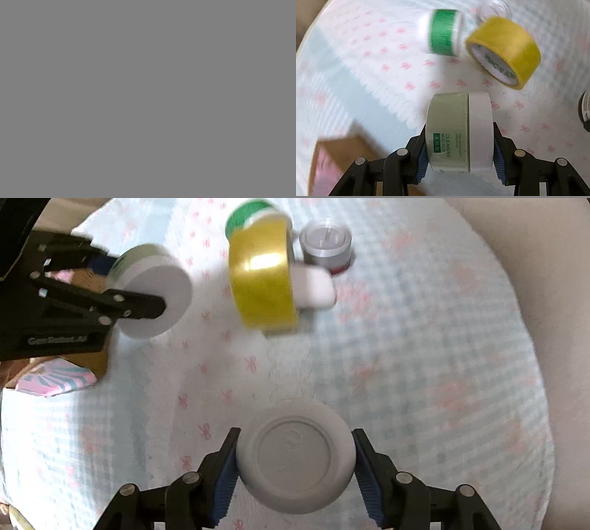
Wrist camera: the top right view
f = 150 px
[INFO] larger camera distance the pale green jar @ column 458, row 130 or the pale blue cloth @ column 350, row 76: The pale blue cloth.
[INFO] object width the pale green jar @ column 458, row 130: 4 cm.
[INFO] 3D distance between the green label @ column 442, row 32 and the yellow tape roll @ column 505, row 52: 10 cm.
